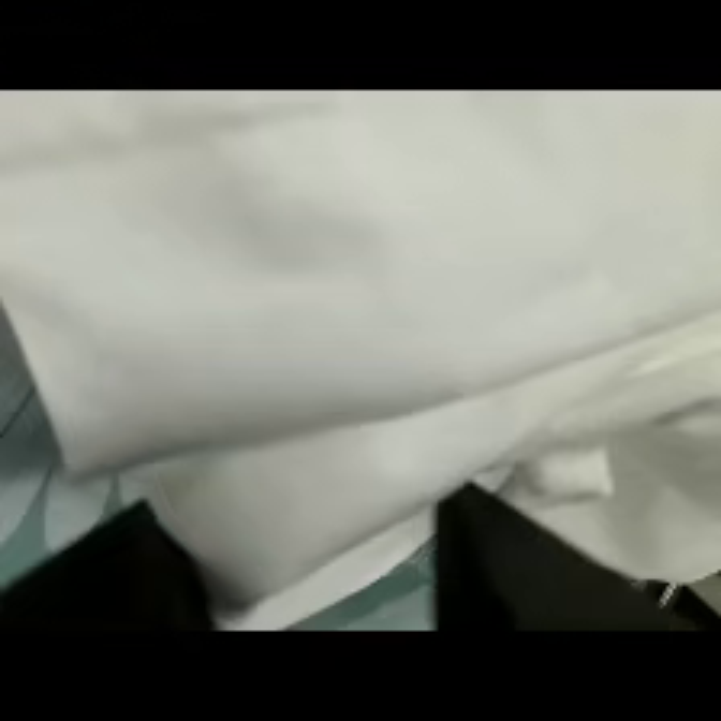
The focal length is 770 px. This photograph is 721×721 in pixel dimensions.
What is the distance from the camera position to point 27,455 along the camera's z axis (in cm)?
15.0

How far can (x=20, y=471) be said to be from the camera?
150 millimetres

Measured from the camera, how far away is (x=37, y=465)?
0.152 m
